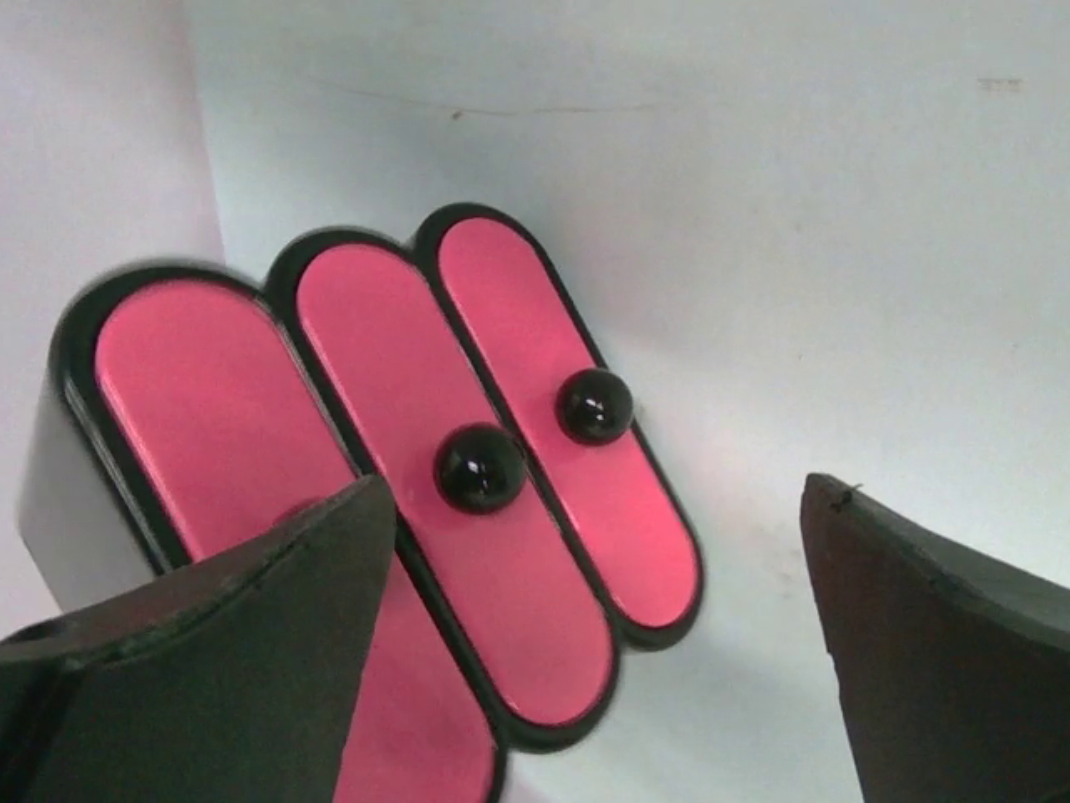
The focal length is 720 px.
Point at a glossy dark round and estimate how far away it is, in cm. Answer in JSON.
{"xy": [592, 400], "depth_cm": 27.1}
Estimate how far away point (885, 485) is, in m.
0.25
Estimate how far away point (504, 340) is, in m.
0.27
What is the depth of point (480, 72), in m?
0.30
